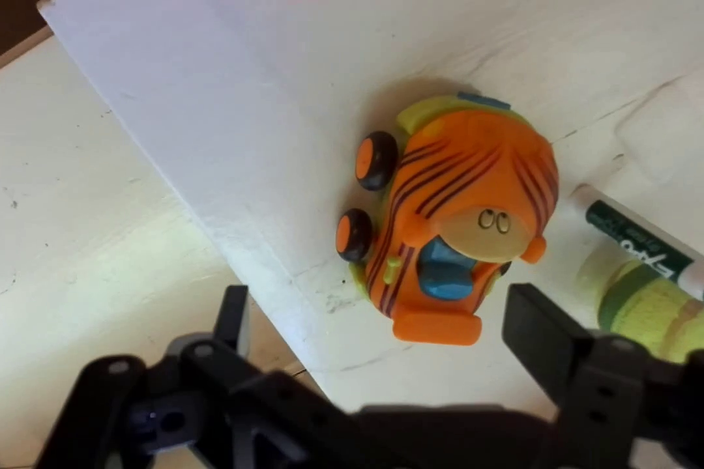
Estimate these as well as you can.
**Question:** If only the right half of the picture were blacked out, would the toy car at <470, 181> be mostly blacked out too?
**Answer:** yes

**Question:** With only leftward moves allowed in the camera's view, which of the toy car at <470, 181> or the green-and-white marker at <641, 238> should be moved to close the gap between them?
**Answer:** the green-and-white marker

